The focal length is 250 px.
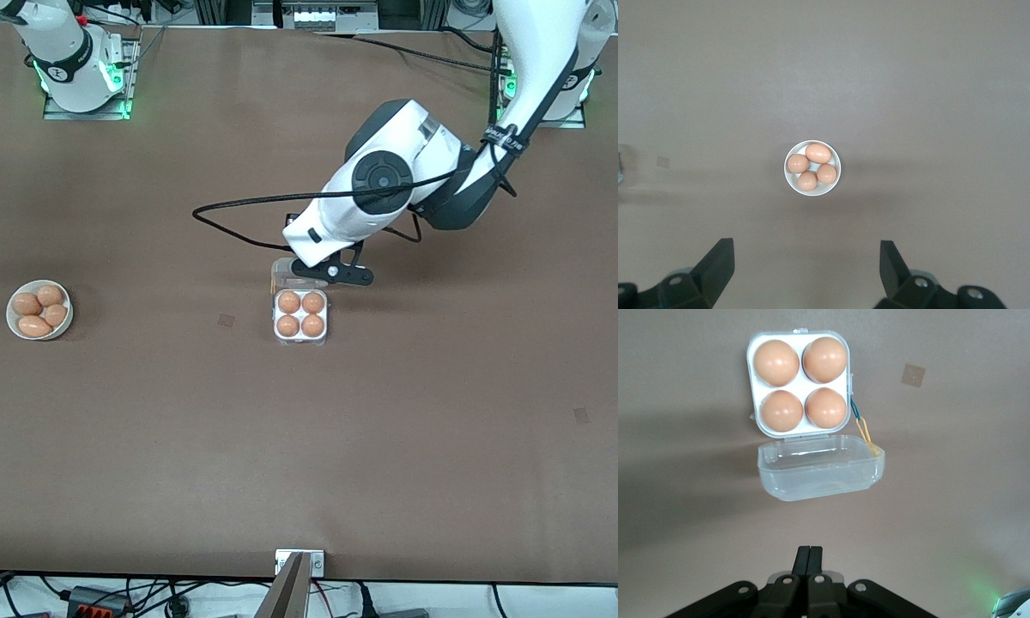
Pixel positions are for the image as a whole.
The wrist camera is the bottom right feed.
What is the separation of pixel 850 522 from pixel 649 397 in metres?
0.291

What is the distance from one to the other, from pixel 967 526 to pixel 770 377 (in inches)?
16.32

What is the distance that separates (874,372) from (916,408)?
3.09 inches

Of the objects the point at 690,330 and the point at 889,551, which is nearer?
the point at 690,330

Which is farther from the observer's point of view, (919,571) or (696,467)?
(919,571)

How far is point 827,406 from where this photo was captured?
24.7 cm

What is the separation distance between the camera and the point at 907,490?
37.7cm

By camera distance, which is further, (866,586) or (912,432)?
(912,432)

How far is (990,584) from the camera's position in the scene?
523 millimetres

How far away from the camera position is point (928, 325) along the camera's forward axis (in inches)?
11.66

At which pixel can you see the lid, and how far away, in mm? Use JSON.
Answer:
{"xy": [820, 467], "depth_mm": 186}

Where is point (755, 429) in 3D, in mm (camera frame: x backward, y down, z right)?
(-289, -42, -81)

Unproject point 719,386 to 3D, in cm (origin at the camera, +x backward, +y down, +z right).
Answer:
(-26.3, -8.5, -11.3)

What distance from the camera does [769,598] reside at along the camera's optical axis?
0.334 ft

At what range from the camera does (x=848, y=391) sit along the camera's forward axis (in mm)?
266

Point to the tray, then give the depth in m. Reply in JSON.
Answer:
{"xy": [802, 386], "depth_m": 0.252}

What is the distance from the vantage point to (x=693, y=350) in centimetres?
24.6

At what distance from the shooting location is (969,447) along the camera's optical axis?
377mm

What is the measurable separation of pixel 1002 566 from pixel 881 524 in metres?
0.326
